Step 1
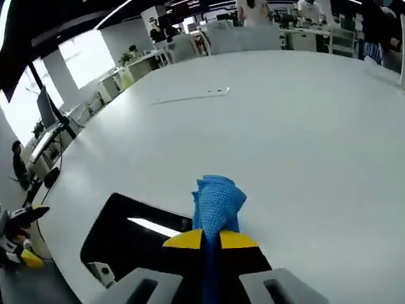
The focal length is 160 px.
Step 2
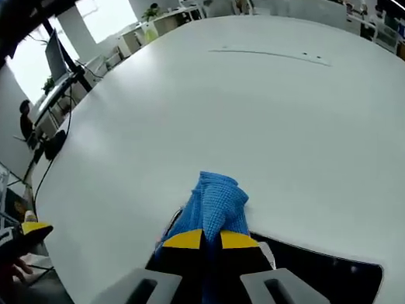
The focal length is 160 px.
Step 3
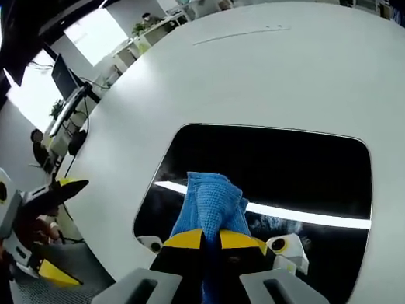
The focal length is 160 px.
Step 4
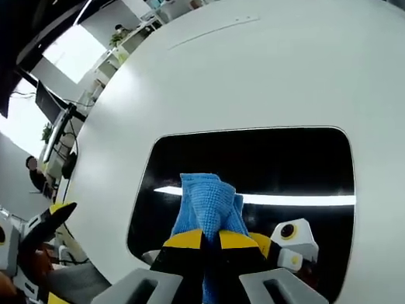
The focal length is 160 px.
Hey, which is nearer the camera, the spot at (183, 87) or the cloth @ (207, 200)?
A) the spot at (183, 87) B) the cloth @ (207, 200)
B

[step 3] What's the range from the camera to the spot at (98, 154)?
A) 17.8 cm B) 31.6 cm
B

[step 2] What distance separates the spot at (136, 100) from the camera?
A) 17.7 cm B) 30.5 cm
B

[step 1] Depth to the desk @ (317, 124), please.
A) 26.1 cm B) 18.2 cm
A

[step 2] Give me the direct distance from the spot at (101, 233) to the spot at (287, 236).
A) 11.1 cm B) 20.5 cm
B

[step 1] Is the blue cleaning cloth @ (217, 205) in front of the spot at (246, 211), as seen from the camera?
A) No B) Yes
B

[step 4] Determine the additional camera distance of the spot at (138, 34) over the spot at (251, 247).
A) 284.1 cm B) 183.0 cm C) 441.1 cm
A

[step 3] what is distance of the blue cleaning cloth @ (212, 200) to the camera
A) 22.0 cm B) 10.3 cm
B

